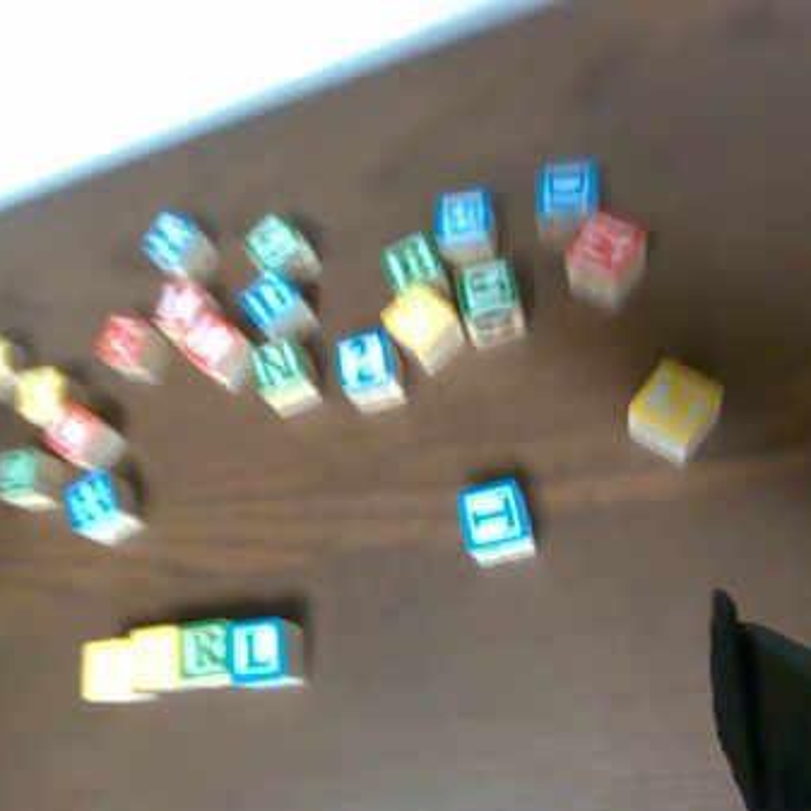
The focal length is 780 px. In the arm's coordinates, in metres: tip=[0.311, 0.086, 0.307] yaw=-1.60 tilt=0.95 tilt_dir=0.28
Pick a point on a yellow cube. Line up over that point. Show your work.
Yellow cube: pixel (107, 653)
Going straight down, the gripper lands at: (565, 786)
Error right in the image ≈ -0.231 m
Error up in the image ≈ 0.068 m
Image right, in the arm's axes = (cos(yaw), sin(yaw)) = (cos(-1.60), sin(-1.60)) = (-0.029, -1.000)
Image up, in the arm's axes = (-sin(yaw), cos(yaw)) = (1.000, -0.029)
Move = error right × image right + error up × image up = -0.231 × (-0.029, -1.000) + 0.068 × (1.000, -0.029) = (0.075, 0.229) m
New position = tip + move = (0.311, 0.086) + (0.075, 0.229) = (0.386, 0.315) m
Distance to move = √(0.075² + 0.229²) = 0.241 m
Lined up already (within 0.02 m)? 0.241 ≥ 0.02, so no
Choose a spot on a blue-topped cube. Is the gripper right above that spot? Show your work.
Blue-topped cube: pixel (273, 304)
Going straight down, the gripper lands at: (565, 786)
Error right in the image ≈ -0.128 m
Error up in the image ≈ 0.265 m
Image right, in the arm's axes = (cos(yaw), sin(yaw)) = (cos(-1.60), sin(-1.60)) = (-0.029, -1.000)
Image up, in the arm's axes = (-sin(yaw), cos(yaw)) = (1.000, -0.029)
Move = error right × image right + error up × image up = -0.128 × (-0.029, -1.000) + 0.265 × (1.000, -0.029) = (0.269, 0.120) m
New position = tip + move = (0.311, 0.086) + (0.269, 0.120) = (0.580, 0.206) m
Distance to move = √(0.269² + 0.120²) = 0.295 m
Lined up (within 0.02 m)? 0.295 ≥ 0.02, so no
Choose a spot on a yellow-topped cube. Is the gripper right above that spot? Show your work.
Yellow-topped cube: pixel (424, 326)
Going straight down, the gripper lands at: (565, 786)
Error right in the image ≈ -0.038 m
Error up in the image ≈ 0.228 m
Image right, in the arm's axes = (cos(yaw), sin(yaw)) = (cos(-1.60), sin(-1.60)) = (-0.029, -1.000)
Image up, in the arm's axes = (-sin(yaw), cos(yaw)) = (1.000, -0.029)
Move = error right × image right + error up × image up = -0.038 × (-0.029, -1.000) + 0.228 × (1.000, -0.029) = (0.229, 0.031) m
New position = tip + move = (0.311, 0.086) + (0.229, 0.031) = (0.540, 0.117) m
Distance to move = √(0.229² + 0.031²) = 0.231 m
Lined up (within 0.02 m)? 0.231 ≥ 0.02, so no
